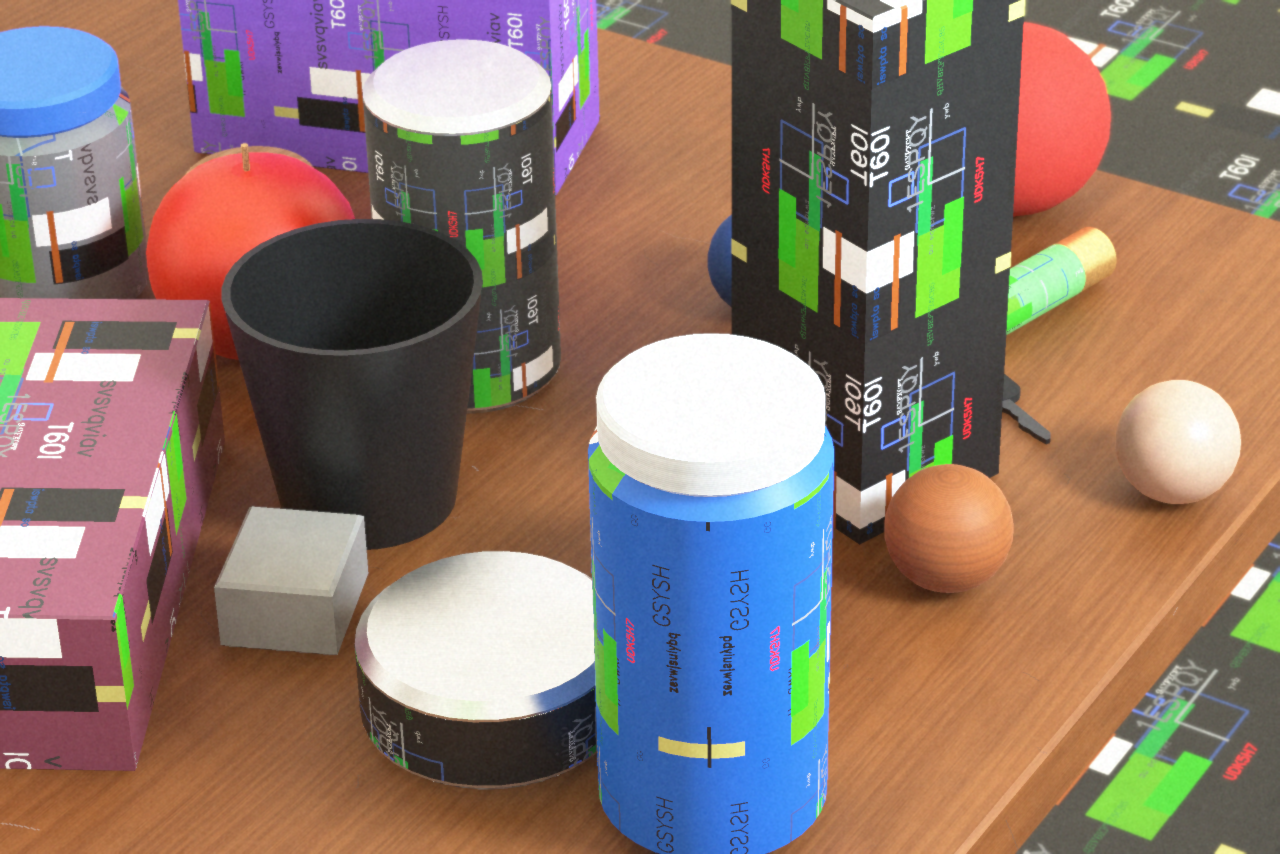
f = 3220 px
The estimated depth of the can near [477, 192] from the camera is 1.113 metres.
The distance between the lens and the ball near [948, 528] is 1.047 metres.
The depth gap between the surface at [951, 49] and the farther surface at [1031, 44] is 0.230 metres.
The camera depth at the battery near [1058, 275] is 1.208 metres.
